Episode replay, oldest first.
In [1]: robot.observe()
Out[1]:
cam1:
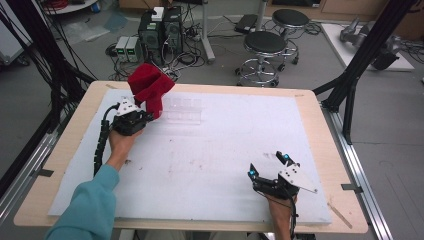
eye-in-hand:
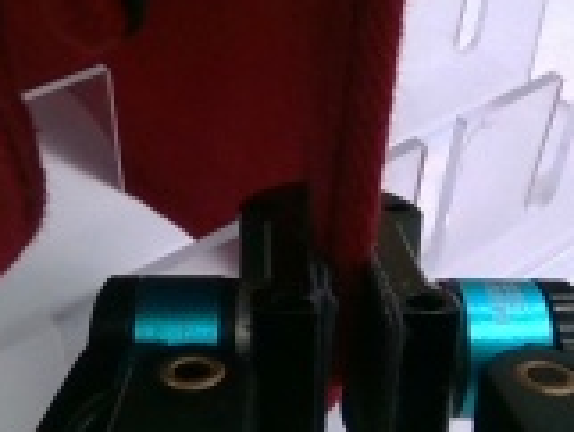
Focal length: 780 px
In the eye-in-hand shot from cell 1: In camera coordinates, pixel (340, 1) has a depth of 8.3 cm.
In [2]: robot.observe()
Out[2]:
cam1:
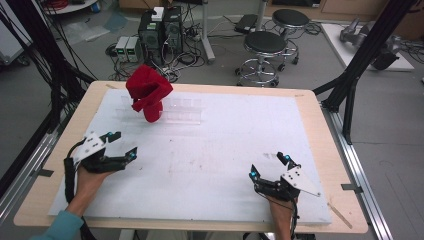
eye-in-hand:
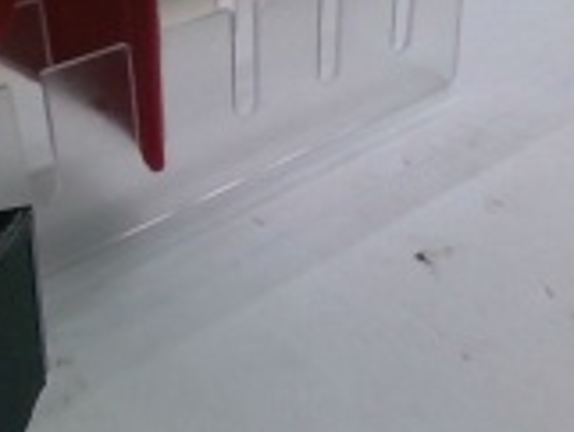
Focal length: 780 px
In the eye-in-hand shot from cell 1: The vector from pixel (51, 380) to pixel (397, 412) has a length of 6.3 cm.
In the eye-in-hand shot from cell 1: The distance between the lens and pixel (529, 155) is 18.0 cm.
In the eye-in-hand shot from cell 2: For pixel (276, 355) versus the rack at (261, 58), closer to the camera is pixel (276, 355).
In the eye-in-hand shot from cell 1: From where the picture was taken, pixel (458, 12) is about 23.8 cm away.
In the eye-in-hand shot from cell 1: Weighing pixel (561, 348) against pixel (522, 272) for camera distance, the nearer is pixel (561, 348).
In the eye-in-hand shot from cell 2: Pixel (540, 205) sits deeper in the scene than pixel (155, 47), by 4.9 cm.
